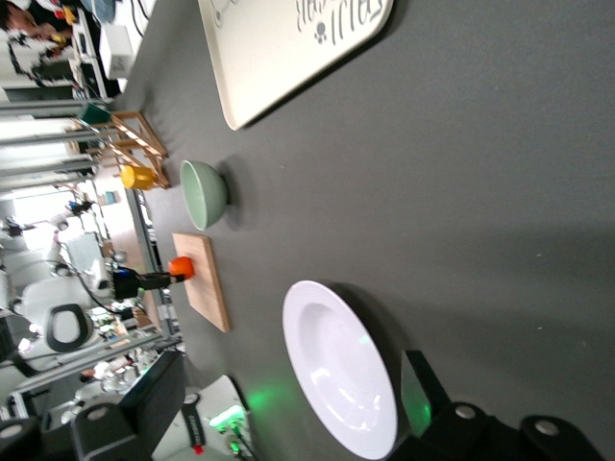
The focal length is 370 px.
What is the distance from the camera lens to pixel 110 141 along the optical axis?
47.92 inches

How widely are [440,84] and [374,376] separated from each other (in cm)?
30.0

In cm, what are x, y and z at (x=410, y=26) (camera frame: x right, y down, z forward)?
(7.7, -15.9, 28.6)

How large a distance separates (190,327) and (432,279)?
1.176m

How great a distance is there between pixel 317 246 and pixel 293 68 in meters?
0.215

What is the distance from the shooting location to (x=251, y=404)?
0.911 m

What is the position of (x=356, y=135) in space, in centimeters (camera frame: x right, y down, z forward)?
(4.5, -9.4, 36.6)

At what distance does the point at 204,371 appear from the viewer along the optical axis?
1325mm

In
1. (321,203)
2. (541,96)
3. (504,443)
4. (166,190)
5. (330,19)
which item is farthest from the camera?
(166,190)

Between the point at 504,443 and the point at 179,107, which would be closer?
the point at 504,443

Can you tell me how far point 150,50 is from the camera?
92.4 centimetres

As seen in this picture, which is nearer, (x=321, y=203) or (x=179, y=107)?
(x=321, y=203)

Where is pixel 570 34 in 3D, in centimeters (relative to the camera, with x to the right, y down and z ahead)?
(14.3, -10.9, 20.3)

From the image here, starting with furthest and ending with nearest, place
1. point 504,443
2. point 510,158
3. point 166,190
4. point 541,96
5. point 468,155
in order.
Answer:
point 166,190
point 468,155
point 510,158
point 541,96
point 504,443

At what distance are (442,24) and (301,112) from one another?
20.3 cm

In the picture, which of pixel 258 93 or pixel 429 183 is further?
pixel 258 93

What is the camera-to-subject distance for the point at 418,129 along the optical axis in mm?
303

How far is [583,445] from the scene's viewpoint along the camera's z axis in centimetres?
9.1

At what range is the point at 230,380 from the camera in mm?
1013

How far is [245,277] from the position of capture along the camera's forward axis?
72.8 centimetres

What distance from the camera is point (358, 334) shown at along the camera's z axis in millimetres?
379

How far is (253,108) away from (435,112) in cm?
31.2

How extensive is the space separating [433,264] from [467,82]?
148 mm
